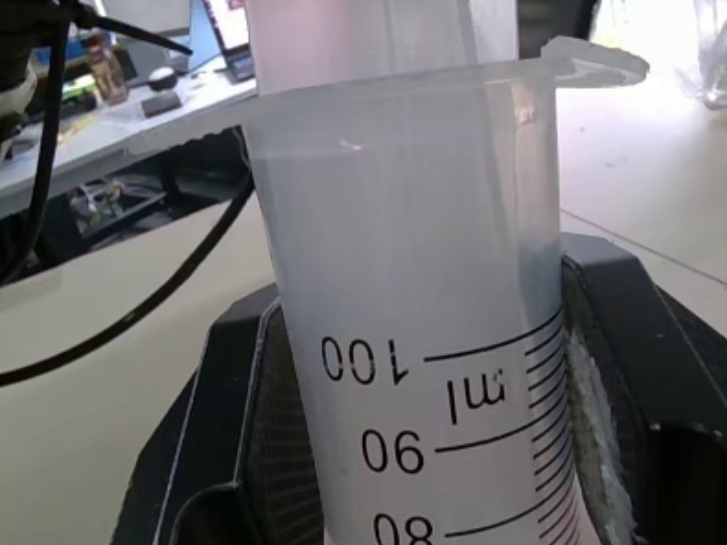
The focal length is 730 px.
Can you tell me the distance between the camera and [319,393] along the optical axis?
0.078 meters

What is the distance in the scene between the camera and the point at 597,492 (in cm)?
7.5

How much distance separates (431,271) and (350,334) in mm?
10

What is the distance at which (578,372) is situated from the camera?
0.080m

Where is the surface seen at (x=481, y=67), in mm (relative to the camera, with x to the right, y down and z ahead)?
(11, -19, 69)

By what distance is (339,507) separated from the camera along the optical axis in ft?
0.263

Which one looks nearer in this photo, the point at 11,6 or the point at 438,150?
the point at 438,150

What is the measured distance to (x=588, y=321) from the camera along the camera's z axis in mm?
75

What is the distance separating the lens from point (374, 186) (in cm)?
7.0

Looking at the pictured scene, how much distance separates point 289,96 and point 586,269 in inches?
1.44

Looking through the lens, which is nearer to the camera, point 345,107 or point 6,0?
point 345,107

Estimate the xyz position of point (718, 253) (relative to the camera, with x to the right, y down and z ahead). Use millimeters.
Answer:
(193, -11, 396)

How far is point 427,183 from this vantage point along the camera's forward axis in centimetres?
7.0

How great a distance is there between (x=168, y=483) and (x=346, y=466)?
0.071ft

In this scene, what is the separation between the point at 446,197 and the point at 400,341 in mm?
15

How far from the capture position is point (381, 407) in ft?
0.244

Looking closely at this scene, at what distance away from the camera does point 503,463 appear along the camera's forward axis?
77mm

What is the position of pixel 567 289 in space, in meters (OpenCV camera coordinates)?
(0.023, 0.002, 0.081)

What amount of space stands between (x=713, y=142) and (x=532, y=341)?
524 mm

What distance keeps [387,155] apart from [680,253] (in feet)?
1.233

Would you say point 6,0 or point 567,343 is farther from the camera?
point 6,0
